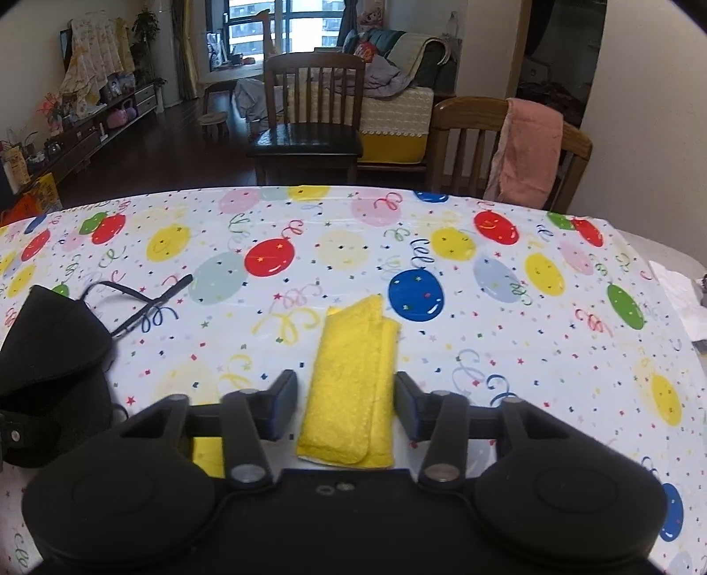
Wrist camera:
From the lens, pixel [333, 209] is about 10.6 in away.
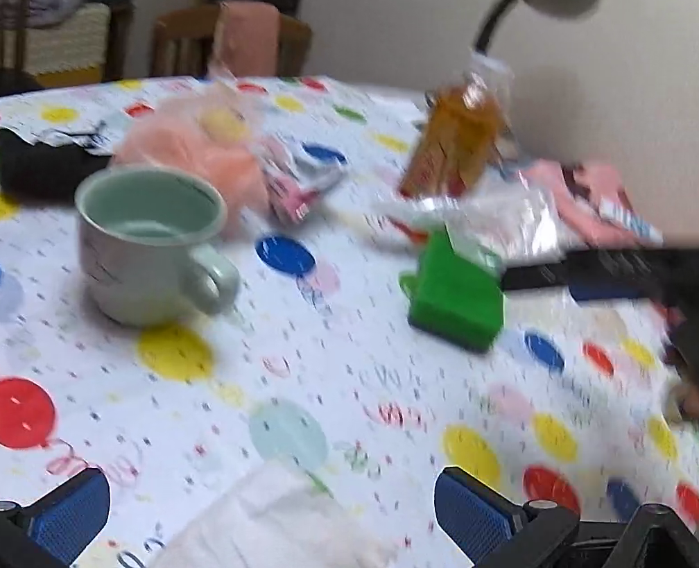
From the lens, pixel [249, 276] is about 14.5 in away.
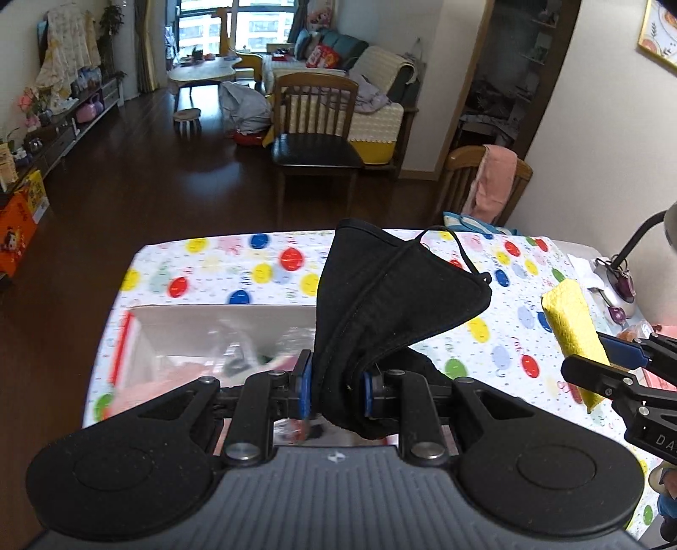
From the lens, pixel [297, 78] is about 53.3 in away.
